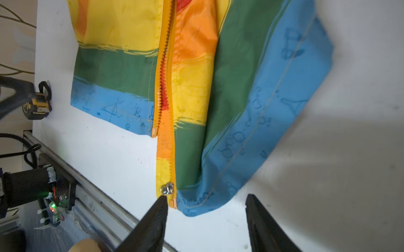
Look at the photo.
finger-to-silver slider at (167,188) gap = 0.085m
